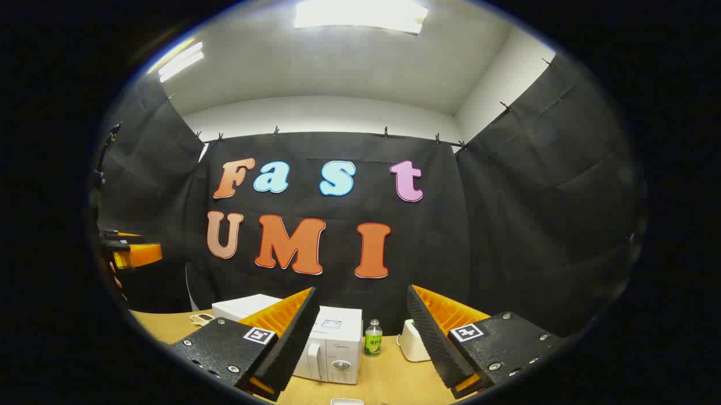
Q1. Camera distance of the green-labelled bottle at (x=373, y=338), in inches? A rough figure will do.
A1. 18 inches.

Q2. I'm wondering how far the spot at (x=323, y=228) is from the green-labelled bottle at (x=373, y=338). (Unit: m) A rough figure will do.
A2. 0.61 metres.

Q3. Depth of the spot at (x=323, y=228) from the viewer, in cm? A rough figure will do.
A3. 87 centimetres.

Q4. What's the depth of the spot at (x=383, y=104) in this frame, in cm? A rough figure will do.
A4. 208 centimetres.

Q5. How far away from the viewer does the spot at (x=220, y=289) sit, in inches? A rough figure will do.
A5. 26 inches.

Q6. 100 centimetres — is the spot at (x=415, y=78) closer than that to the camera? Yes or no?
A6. No.

